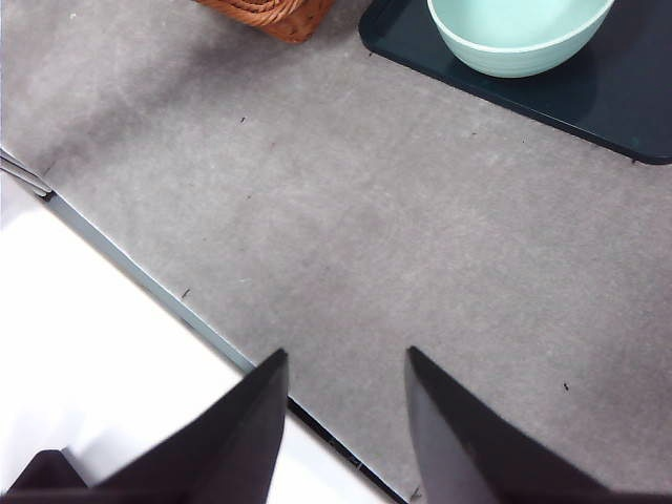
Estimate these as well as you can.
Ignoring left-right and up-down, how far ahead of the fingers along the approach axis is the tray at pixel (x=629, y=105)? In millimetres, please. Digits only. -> 223
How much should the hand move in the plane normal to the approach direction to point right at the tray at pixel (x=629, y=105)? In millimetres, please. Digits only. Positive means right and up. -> (+188, +48)
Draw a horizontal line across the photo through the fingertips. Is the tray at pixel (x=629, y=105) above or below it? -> Above
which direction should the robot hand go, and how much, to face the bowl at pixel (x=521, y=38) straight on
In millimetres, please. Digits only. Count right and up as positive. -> (+131, +91)
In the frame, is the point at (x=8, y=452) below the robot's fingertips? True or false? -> True
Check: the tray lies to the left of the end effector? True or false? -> False
